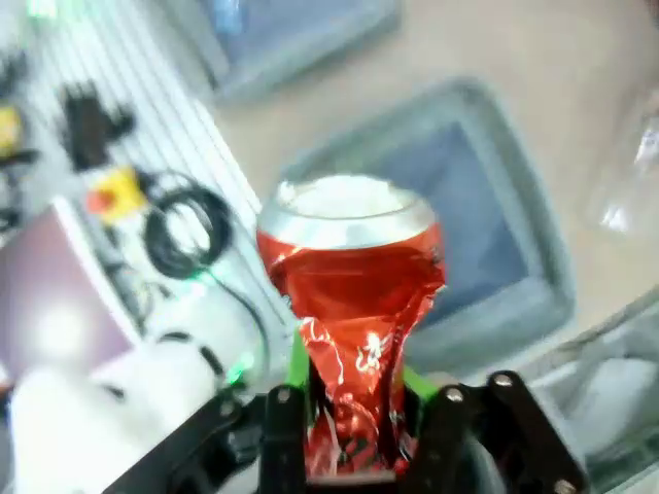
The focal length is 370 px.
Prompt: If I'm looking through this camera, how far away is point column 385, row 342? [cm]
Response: About 10.6 cm

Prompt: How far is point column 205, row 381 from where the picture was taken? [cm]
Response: About 44.5 cm

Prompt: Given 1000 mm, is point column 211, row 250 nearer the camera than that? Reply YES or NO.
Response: YES

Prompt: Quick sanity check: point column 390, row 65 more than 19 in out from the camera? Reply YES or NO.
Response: NO

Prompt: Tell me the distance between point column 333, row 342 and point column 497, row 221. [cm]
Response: About 34.3 cm

